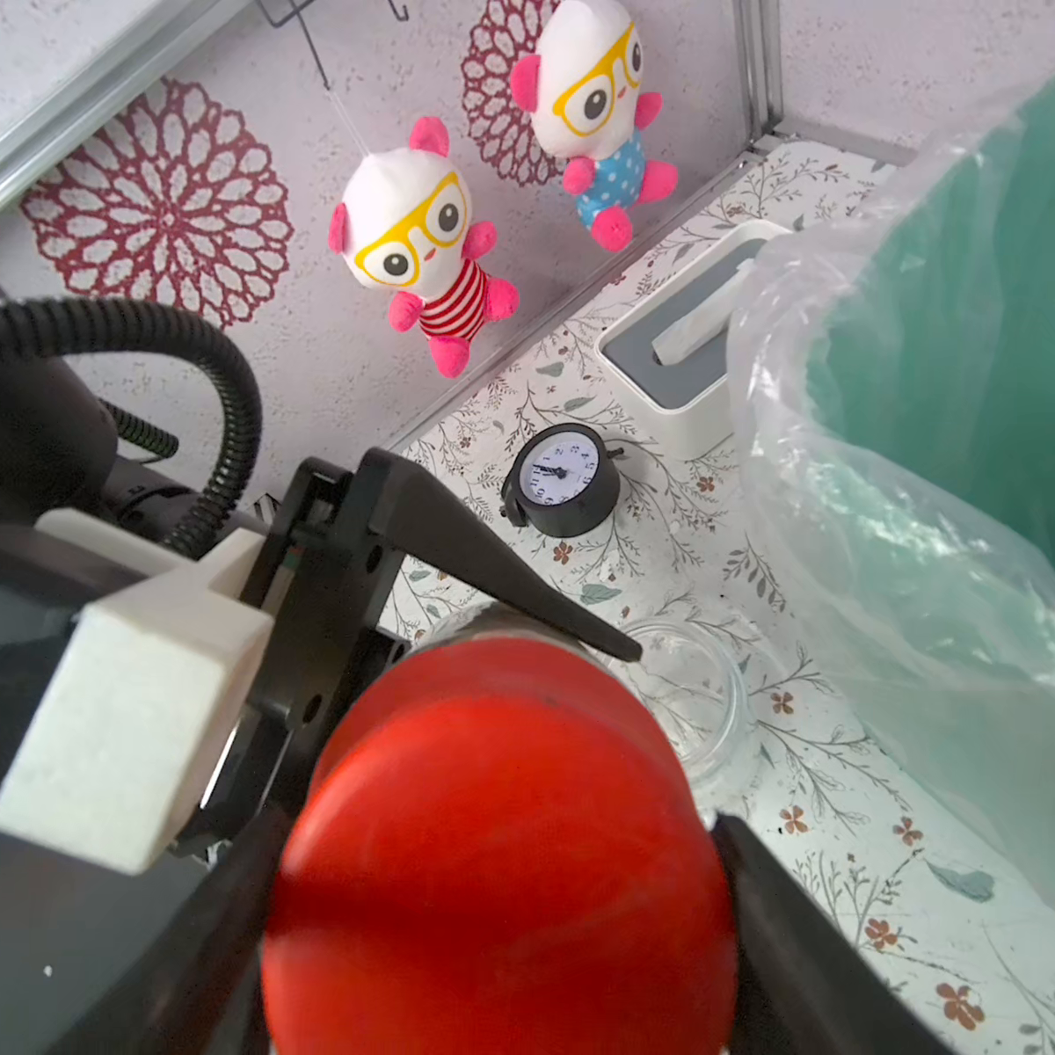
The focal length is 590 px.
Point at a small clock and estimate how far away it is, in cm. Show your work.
Pixel: (563, 481)
Edges: (547, 535), (580, 424)
Size in pixels = √((580 - 547)² + (535 - 424)²) = 116 px
True size ≈ 9.4 cm
Depth = focal length · true size / size in pixels = 590 · 9.4 / 116 = 47.8 cm
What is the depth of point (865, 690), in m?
0.175
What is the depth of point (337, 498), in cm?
15.6
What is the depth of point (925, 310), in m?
0.201
